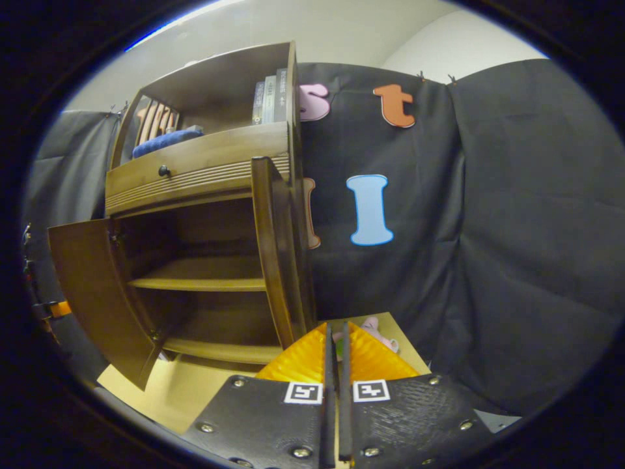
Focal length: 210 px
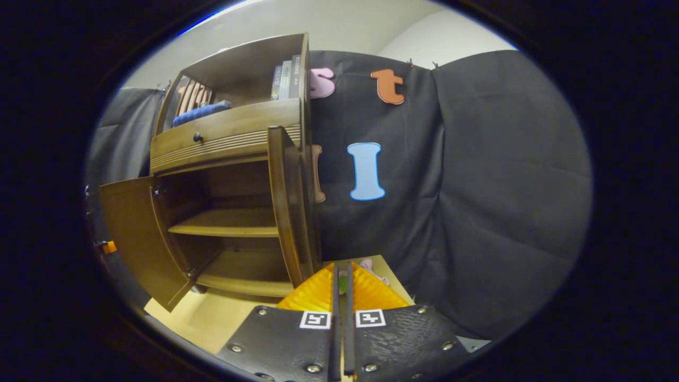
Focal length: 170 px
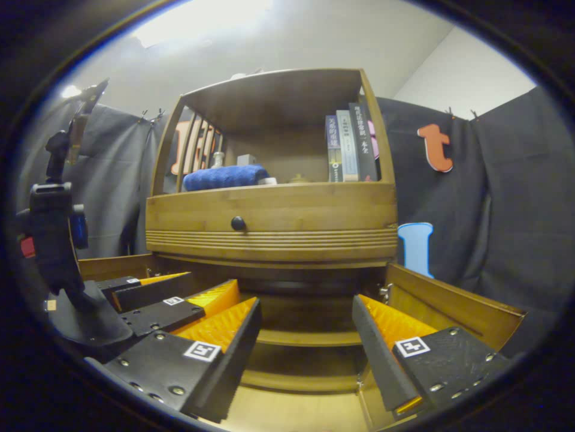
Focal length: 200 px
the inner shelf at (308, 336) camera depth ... 364 mm
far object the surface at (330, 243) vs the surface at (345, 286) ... the surface at (345, 286)
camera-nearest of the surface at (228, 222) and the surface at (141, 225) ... the surface at (228, 222)
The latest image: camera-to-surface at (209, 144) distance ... 670 mm
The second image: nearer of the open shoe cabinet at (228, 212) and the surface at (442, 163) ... the open shoe cabinet at (228, 212)
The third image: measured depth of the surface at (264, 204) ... 320 mm
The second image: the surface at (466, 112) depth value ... 553 mm
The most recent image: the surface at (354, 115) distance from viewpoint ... 424 mm
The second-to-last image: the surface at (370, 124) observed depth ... 739 mm
